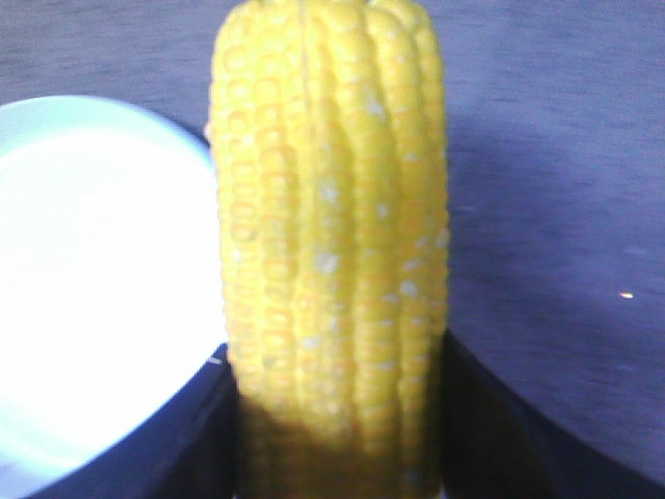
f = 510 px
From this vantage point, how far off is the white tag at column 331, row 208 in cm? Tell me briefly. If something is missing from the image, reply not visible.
not visible
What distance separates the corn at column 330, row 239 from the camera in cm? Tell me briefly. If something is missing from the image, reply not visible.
It's 8.4 centimeters away.
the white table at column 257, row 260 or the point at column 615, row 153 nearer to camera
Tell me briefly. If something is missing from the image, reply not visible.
not visible
